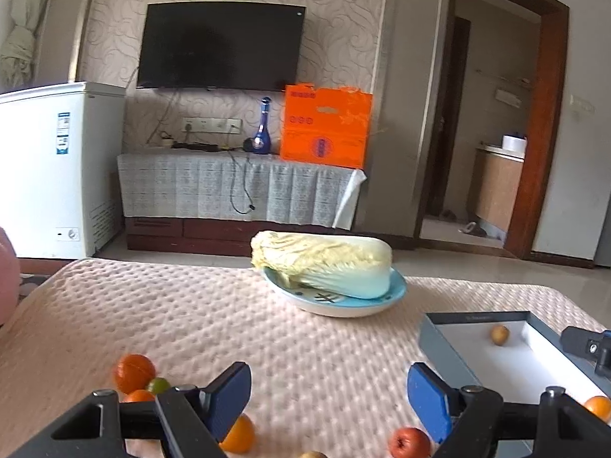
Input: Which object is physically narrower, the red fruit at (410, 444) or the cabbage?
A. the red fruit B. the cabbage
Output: A.
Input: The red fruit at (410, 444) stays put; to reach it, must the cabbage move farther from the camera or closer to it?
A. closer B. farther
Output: A.
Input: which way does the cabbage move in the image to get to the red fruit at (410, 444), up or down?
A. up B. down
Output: B.
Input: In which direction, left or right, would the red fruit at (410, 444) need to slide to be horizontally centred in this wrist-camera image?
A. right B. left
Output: B.
